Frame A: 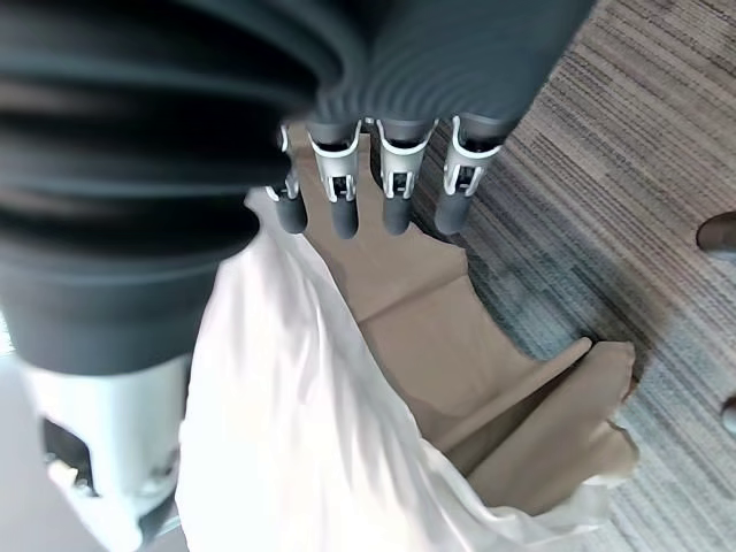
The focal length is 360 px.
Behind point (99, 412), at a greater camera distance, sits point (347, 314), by 336 millimetres.
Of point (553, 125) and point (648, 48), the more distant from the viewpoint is point (553, 125).
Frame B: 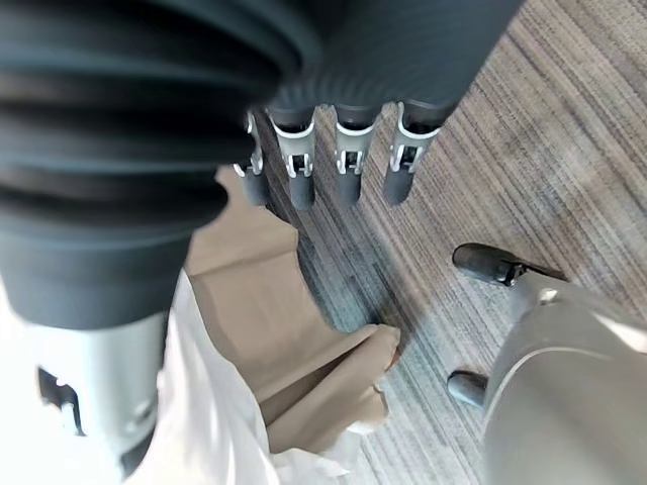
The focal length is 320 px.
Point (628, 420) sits 165 millimetres from the camera.
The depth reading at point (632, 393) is 184 millimetres.
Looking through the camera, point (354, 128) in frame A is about 118 millimetres away.
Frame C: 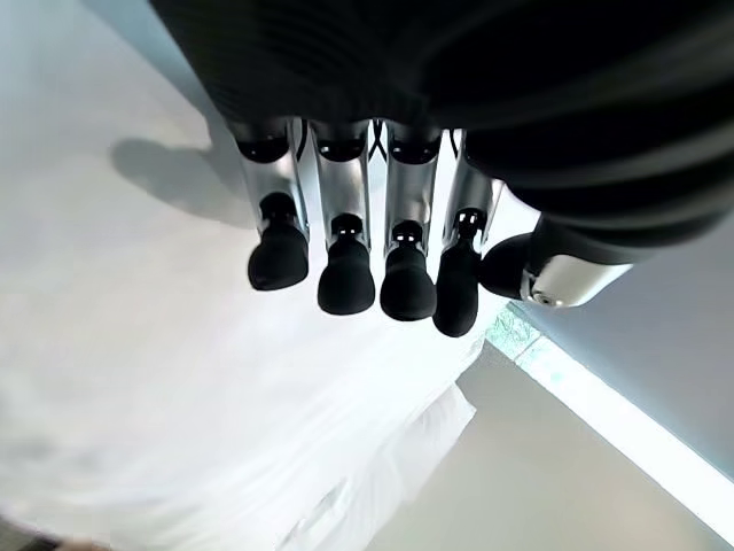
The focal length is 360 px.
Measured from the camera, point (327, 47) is 59 millimetres away.
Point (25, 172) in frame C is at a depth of 106 millimetres.
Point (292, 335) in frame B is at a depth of 493 millimetres.
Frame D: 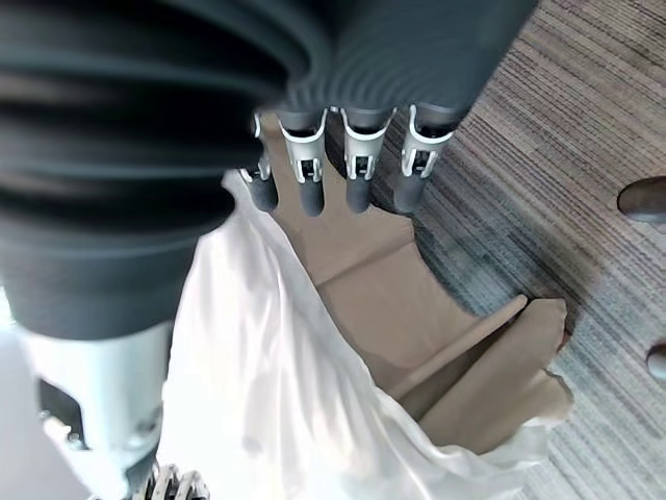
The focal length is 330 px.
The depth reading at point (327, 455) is 317 millimetres.
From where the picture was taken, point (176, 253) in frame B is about 65 millimetres away.
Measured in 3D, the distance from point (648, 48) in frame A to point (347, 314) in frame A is 552 millimetres.
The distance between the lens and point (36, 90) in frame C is 97 millimetres.
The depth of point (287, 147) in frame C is 107 millimetres.
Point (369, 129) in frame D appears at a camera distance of 122 millimetres.
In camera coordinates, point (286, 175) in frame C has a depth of 111 millimetres.
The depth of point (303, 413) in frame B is 436 millimetres.
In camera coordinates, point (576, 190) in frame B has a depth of 532 millimetres.
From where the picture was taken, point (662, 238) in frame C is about 65 millimetres away.
